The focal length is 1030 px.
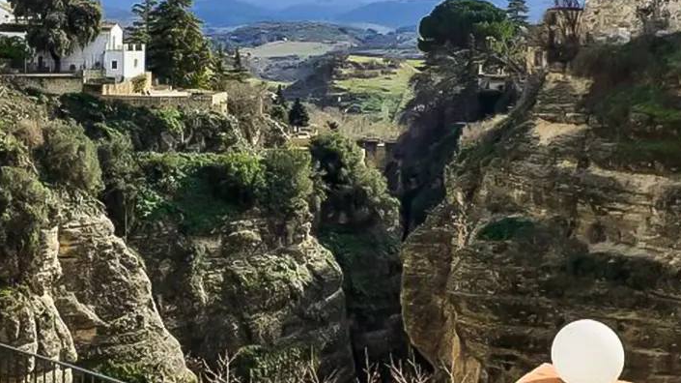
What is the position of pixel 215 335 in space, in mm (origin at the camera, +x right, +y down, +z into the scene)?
(-4542, 5227, 37219)

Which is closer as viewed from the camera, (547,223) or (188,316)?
(547,223)

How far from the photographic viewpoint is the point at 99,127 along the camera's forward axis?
38.4 m

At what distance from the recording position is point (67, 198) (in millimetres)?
31353

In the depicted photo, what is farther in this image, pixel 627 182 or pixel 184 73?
pixel 184 73

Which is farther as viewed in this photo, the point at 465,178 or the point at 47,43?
the point at 47,43

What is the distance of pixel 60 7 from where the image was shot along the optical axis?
151ft

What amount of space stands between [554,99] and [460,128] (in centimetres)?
2557

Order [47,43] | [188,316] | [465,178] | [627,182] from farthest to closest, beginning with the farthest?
[47,43] → [188,316] → [465,178] → [627,182]

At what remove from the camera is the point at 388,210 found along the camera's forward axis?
4801cm

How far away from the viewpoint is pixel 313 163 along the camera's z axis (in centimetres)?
4575

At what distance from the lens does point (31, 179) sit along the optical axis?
27.5 metres

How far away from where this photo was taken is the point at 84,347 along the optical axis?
30.7 meters

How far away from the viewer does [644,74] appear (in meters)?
26.7

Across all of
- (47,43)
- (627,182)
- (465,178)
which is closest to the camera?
(627,182)

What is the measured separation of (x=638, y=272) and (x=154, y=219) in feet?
61.6

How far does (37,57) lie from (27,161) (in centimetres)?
1827

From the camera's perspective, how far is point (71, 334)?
3014 centimetres

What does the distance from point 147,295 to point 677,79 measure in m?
16.6

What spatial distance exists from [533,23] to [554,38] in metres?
4.25

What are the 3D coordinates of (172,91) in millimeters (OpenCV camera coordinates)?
(-7458, -4436, 45453)

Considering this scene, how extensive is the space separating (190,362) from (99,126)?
9568mm

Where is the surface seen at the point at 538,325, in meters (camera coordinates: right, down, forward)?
(4.66, 3.16, 24.57)
